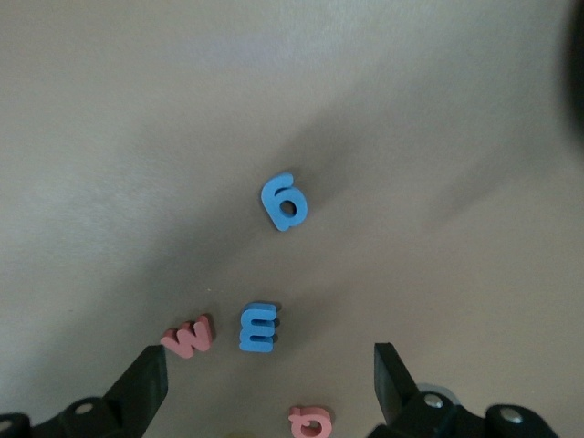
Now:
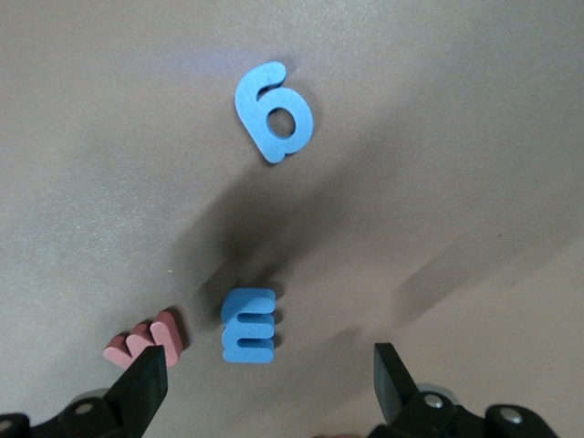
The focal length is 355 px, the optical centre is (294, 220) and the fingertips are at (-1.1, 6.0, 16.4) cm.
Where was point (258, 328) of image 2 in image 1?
[264, 330]
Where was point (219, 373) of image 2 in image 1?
[235, 358]
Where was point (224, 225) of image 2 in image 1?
[246, 264]
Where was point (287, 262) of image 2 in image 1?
[286, 288]
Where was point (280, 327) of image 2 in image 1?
[278, 329]
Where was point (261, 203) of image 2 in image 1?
[272, 253]
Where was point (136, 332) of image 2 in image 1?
[183, 328]
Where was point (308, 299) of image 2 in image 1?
[299, 312]
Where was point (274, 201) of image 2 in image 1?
[280, 252]
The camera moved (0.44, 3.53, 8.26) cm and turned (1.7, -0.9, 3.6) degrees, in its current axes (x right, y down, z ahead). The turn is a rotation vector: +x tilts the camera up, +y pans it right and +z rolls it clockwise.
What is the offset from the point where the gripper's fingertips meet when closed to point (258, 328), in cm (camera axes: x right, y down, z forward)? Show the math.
In image 1: (264, 330)
Lens distortion: small
Without the rotation = (264, 330) rotated by (-1.7, 0.9, -3.6) degrees = (277, 343)
Disparity in x = 277 - 258 = 19 px
Pixels from centre = 277 - 294 = -17 px
Depth = (focal length · move right - pixels from centre · move ahead) / disparity = (355 · 0.44 - (-17) · 8.26) / 19 = (156.2 - (-140.42)) / 19 = 296.62 / 19 = 15.6 cm
Right of the camera = (x - centre x) · depth / focal length = (258 - 294) · 15.6 / 355 = -1.6 cm
Down from the camera = (y - centre y) · depth / focal length = (328 - 220) · 15.6 / 355 = 4.7 cm
From the fingertips = (right, down, depth) - fingertips = (-1.6, 4.7, 15.6) - (-1.1, 6.0, 16.4) = (-0.5, -1.3, -0.8) cm
Would the fingertips close on that exact spot? maybe
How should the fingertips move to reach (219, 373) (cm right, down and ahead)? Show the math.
In image 1: (235, 358)
Lens distortion: small
Without the rotation = (235, 358) rotated by (-1.7, 0.9, -3.6) degrees = (249, 373)
Disparity in x = 249 - 219 = 30 px
Pixels from centre = 249 - 294 = -45 px
Depth = (focal length · move right - pixels from centre · move ahead) / disparity = (355 · 0.44 - (-45) · 8.26) / 30 = (156.2 - (-371.7)) / 30 = 527.9 / 30 = 17.6 cm
Right of the camera = (x - centre x) · depth / focal length = (219 - 294) · 17.6 / 355 = -3.7 cm
Down from the camera = (y - centre y) · depth / focal length = (373 - 220) · 17.6 / 355 = 7.6 cm
From the fingertips = (right, down, depth) - fingertips = (-3.7, 7.6, 17.6) - (-1.1, 6.0, 16.4) = (-2.6, 1.6, 1.2) cm
Would the fingertips close on that exact spot? maybe
